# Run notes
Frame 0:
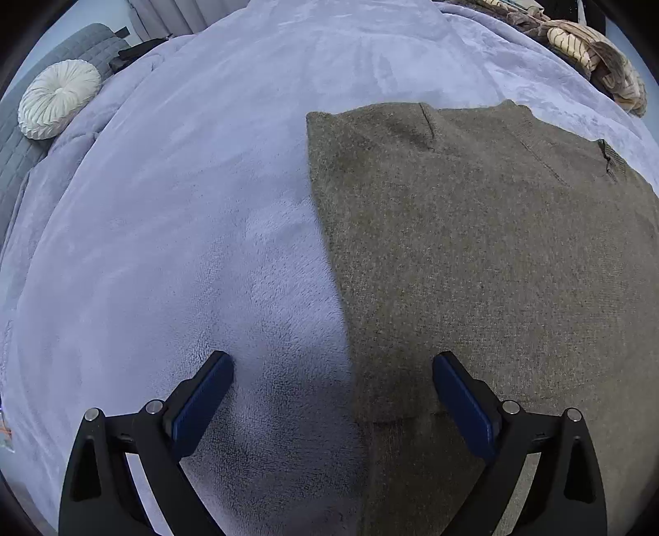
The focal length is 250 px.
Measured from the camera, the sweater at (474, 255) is 0.114 m away.
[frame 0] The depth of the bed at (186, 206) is 0.134 m.
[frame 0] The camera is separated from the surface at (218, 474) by 0.092 m.
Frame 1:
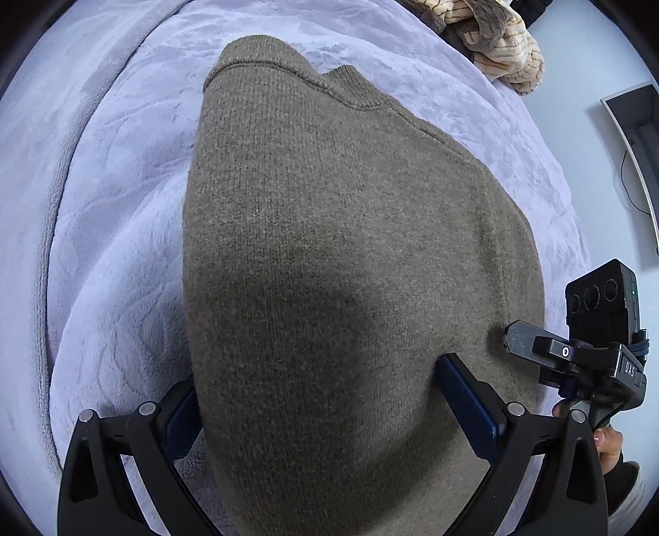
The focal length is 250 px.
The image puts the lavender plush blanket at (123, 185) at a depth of 0.083 m.
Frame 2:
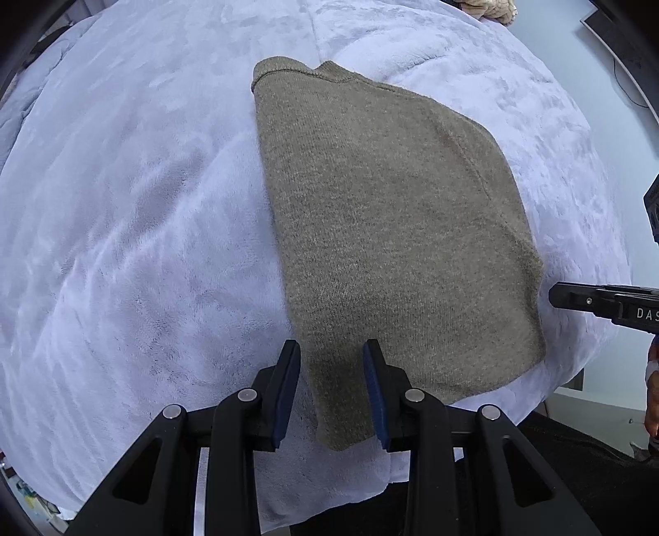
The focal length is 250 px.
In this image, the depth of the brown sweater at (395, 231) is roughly 0.151 m.
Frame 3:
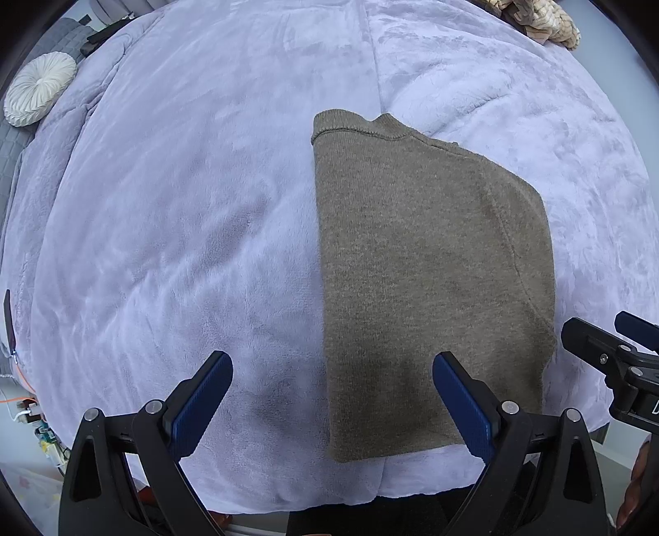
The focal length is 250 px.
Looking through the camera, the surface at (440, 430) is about 0.167 m away.
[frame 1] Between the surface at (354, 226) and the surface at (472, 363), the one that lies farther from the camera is the surface at (472, 363).
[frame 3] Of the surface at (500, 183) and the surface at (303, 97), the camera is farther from the surface at (303, 97).
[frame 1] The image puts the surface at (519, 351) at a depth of 0.101 m.
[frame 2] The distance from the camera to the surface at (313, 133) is 0.148 m.
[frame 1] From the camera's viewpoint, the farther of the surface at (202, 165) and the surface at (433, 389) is the surface at (433, 389).
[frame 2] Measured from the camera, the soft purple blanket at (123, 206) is 0.155 m away.
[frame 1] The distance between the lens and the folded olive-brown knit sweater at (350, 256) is 0.086 m.
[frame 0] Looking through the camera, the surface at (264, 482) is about 0.091 m away.
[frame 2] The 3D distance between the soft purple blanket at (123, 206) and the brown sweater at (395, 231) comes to 0.219 m.
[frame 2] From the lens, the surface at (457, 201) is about 0.167 m away.
